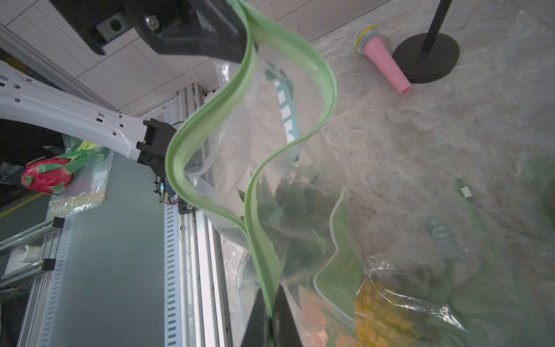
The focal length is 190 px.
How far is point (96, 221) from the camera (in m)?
0.573
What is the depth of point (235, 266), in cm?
39.5
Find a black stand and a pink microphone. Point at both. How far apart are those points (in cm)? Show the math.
Black stand: at (426, 54), depth ≈ 40.0 cm
Pink microphone: at (368, 45), depth ≈ 42.7 cm
Difference across the image ≈ 11.1 cm
Depth difference = 42.7 - 40.0 = 2.7 cm
Straight-line distance = √(difference across the image² + depth difference²) = √(11.1² + 2.7²) = 11.4 cm
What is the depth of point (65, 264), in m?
0.553
